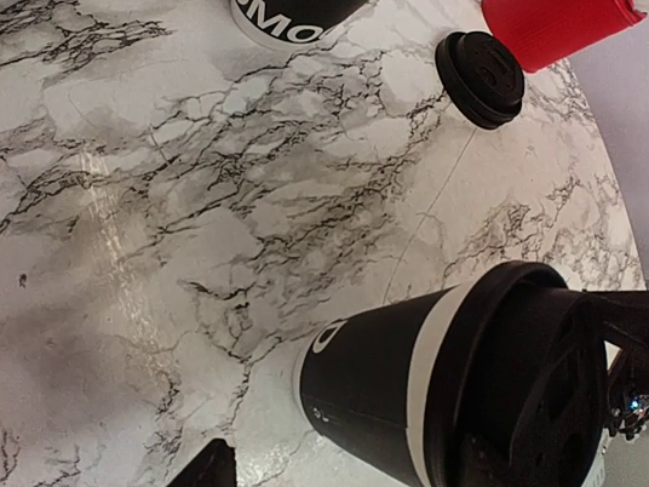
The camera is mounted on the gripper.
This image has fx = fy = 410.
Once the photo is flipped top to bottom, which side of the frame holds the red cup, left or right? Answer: right
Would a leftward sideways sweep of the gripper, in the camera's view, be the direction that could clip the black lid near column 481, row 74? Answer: no
